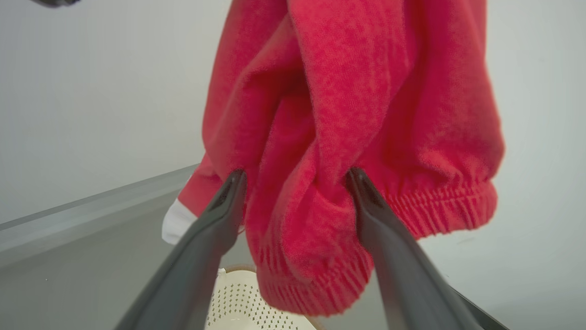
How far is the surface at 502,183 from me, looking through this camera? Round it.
around 57 centimetres
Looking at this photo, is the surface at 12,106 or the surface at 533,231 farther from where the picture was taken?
the surface at 533,231
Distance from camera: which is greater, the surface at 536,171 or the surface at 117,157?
the surface at 117,157
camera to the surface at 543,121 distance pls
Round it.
around 51 centimetres
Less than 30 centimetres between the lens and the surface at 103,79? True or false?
false
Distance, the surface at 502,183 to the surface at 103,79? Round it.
around 96 centimetres
